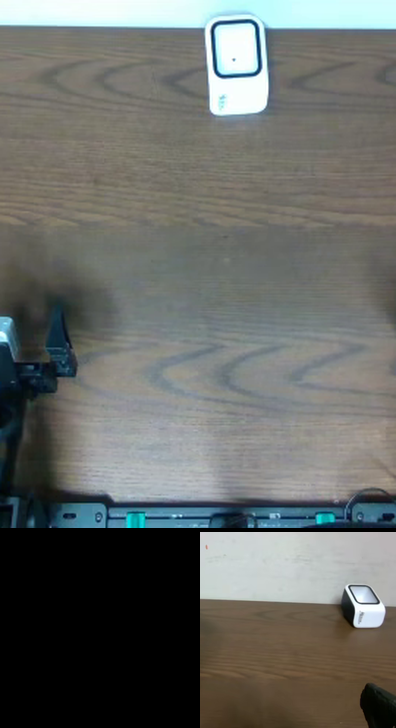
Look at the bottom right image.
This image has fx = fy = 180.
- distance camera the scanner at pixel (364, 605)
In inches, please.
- 18.2 in
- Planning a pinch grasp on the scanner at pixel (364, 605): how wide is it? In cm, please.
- 11.8 cm
